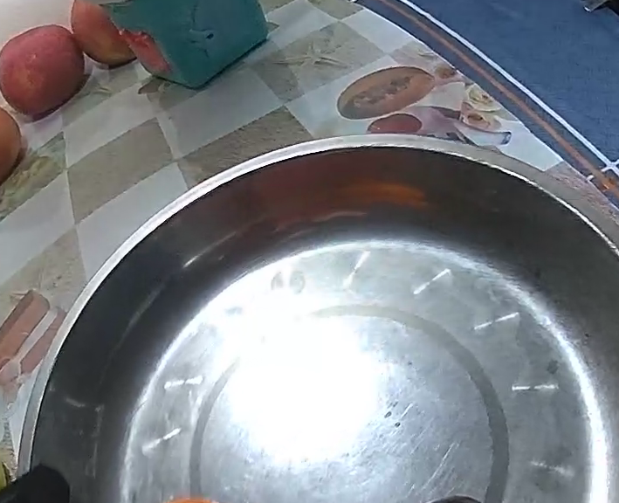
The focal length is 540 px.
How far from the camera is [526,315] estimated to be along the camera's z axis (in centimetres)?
18.0

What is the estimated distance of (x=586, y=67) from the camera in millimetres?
255

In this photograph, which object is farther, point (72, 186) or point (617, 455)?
point (72, 186)

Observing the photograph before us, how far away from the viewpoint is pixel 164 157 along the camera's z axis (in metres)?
0.296

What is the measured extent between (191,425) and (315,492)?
0.057 m

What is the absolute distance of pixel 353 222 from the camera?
21.8 cm

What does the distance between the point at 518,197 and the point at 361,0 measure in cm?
23.2

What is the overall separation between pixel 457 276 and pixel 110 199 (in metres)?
0.195

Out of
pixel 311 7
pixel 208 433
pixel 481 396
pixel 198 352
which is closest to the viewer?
pixel 481 396

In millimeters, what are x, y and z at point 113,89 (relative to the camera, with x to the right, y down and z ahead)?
(-145, -128, 375)

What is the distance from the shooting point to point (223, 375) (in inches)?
7.97

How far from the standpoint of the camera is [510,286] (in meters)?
0.187

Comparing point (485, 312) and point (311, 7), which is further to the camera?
point (311, 7)

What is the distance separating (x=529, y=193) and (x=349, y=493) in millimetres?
122

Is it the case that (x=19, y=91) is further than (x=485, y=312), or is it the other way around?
(x=19, y=91)

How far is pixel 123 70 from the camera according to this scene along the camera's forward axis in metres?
0.392

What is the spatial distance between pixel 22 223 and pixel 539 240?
29.5cm

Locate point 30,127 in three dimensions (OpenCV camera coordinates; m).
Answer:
(-0.226, -0.113, 0.394)

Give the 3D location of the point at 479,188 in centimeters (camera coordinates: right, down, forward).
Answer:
(6.2, -2.5, 19.2)

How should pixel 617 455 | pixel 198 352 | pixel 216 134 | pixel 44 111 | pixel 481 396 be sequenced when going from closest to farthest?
pixel 617 455 < pixel 481 396 < pixel 198 352 < pixel 216 134 < pixel 44 111

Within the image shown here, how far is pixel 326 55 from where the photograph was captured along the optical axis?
12.32 inches

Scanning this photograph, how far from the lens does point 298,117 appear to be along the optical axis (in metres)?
0.282

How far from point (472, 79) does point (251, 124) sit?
0.395 ft
